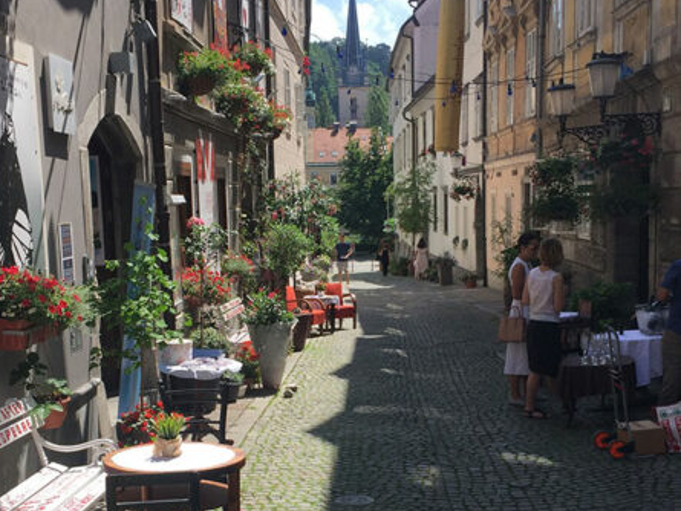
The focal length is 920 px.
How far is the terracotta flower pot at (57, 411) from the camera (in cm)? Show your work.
Edge pixels: (68, 396), (48, 430)
Real size ≈ 28.8 cm
Size in pixels = √((68 - 48)² + (430 - 396)²) = 39 px
Depth = focal length × real size / size in pixels = 920 × 28.8 / 39 = 679.4 cm
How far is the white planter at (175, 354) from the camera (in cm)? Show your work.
Edge pixels: (158, 352), (192, 352)
Real size ≈ 36.7 cm
Size in pixels = 192 - 158 = 34 px
Depth = focal length × real size / size in pixels = 920 × 36.7 / 34 = 993.1 cm
